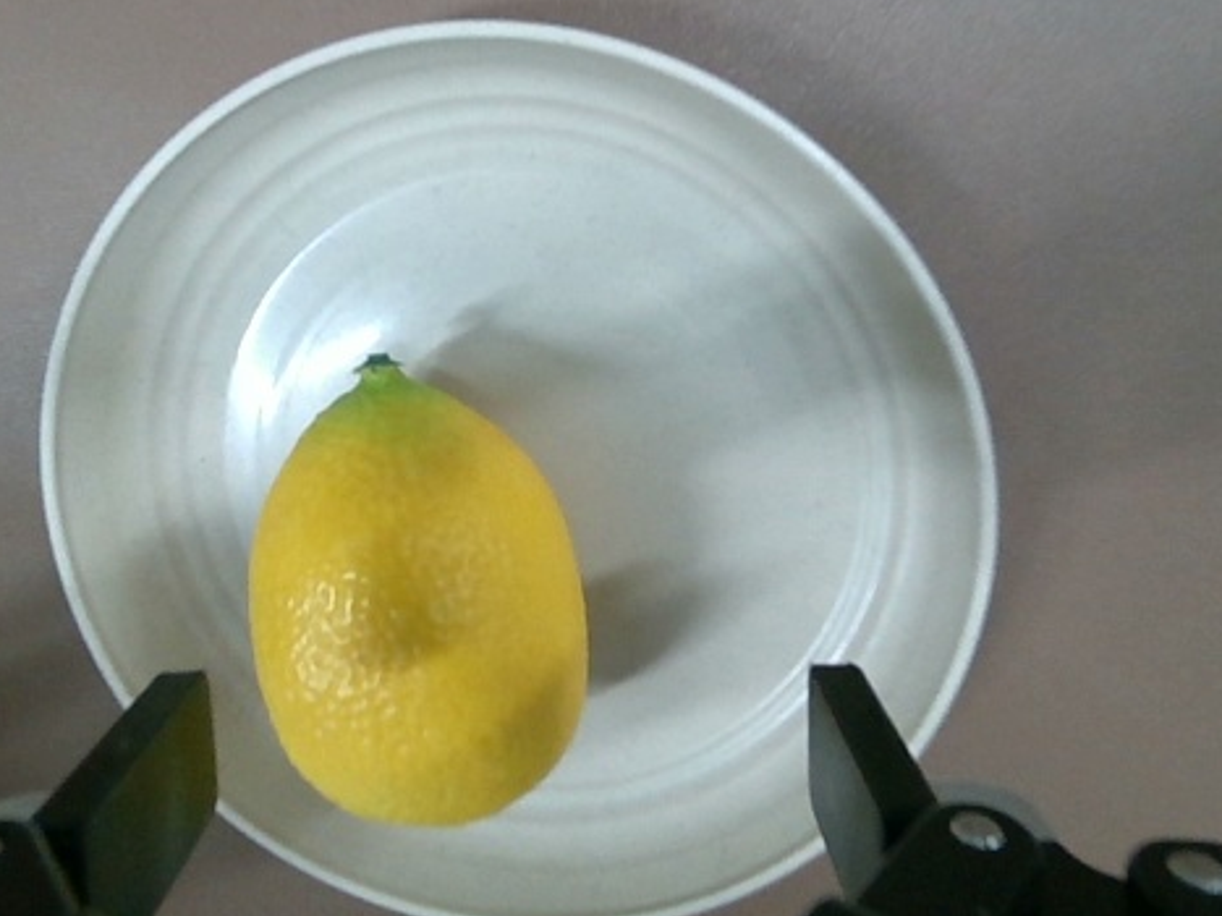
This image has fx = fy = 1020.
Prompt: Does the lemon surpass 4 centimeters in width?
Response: Yes.

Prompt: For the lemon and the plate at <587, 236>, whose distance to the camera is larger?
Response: The plate is the more distant one.

